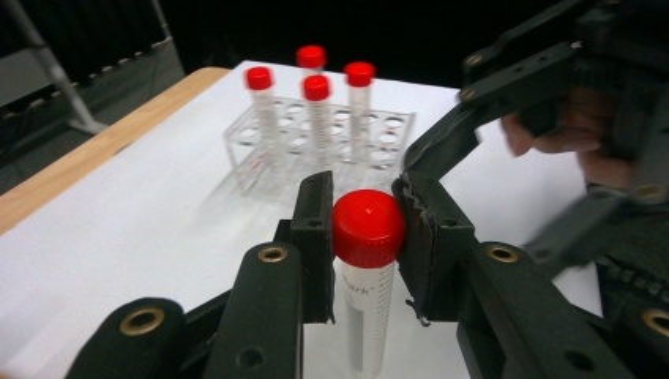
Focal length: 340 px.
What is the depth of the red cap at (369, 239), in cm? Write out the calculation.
True size ≈ 2.0 cm
Edges: (369, 190), (369, 267)
Size in the image = 267 - 190 = 77 px
Distance = focal length × true size / size in the image = 340 × 2.0 / 77 = 8.8 cm
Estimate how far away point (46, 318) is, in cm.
25.9
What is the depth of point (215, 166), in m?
0.384
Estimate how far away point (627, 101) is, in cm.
13.5
